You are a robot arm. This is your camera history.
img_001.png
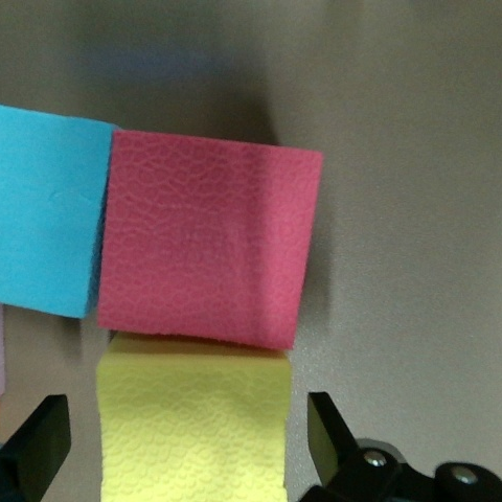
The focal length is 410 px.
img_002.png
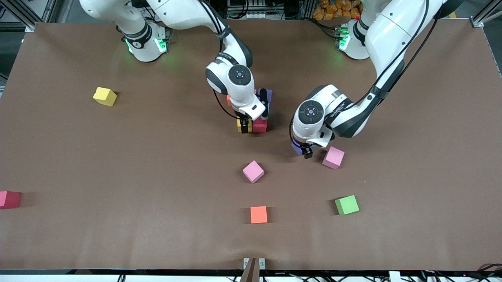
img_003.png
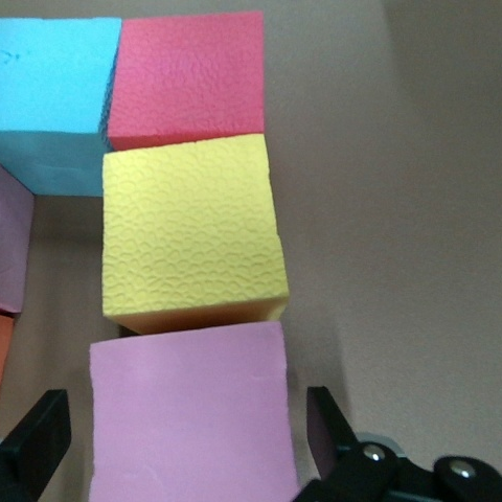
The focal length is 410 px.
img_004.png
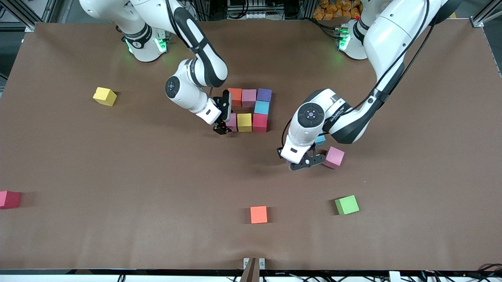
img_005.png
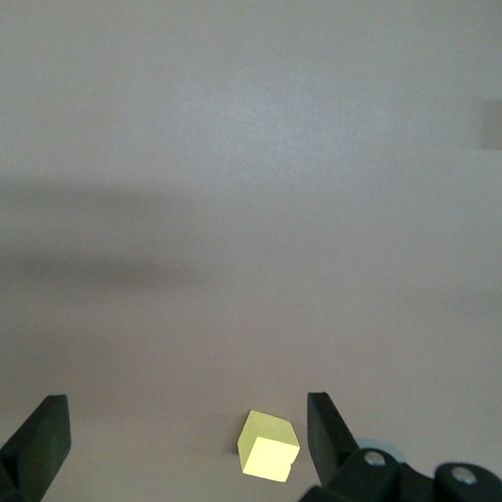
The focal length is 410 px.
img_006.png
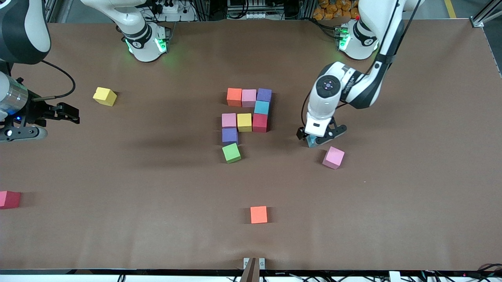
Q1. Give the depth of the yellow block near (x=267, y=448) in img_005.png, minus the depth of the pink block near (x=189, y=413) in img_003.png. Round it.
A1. 0.41 m

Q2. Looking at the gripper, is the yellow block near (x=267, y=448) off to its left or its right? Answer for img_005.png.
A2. right

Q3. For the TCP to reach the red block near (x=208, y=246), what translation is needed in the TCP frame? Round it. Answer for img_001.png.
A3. right: 0.01 m, up: 0.07 m, back: 0.04 m

